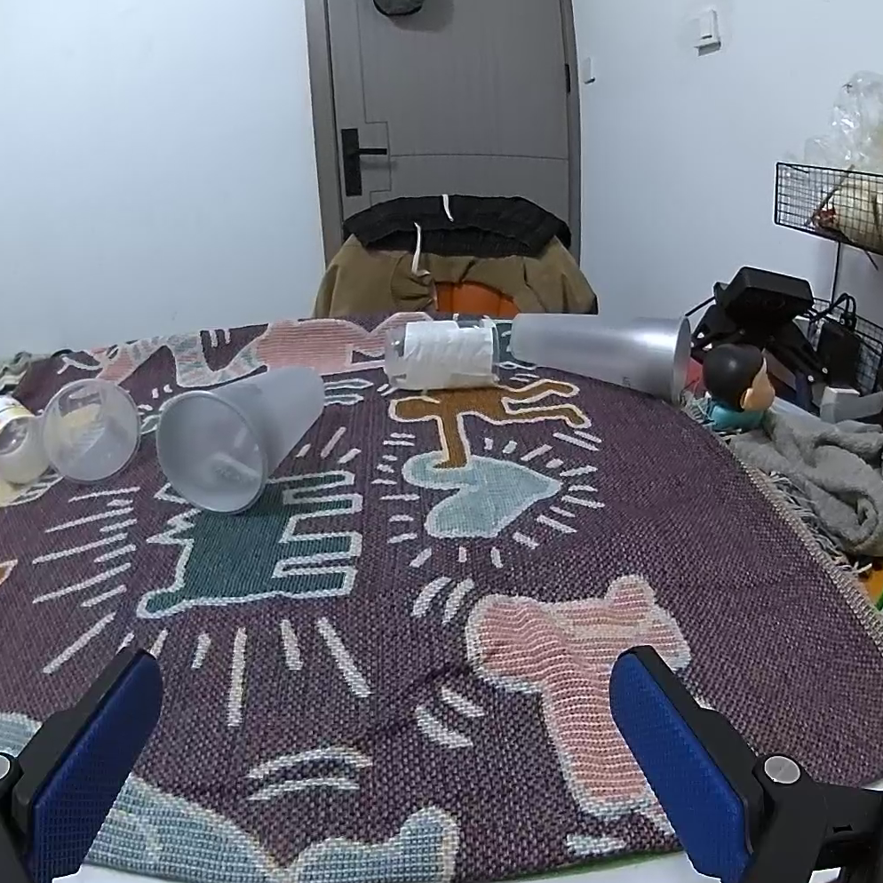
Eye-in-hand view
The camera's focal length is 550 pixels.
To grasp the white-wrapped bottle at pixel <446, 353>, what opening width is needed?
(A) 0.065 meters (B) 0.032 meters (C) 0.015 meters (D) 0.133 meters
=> A
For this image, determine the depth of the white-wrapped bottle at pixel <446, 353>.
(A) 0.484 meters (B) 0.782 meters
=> A
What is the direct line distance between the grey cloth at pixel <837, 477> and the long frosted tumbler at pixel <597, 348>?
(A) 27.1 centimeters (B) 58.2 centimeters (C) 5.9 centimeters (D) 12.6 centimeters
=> A
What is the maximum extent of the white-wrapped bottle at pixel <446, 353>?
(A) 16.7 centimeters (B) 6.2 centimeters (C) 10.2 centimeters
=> C
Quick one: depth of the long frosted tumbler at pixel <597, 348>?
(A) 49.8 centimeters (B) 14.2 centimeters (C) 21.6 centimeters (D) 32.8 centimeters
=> A
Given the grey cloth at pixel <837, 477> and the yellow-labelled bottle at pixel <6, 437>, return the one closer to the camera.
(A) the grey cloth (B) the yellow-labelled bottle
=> A
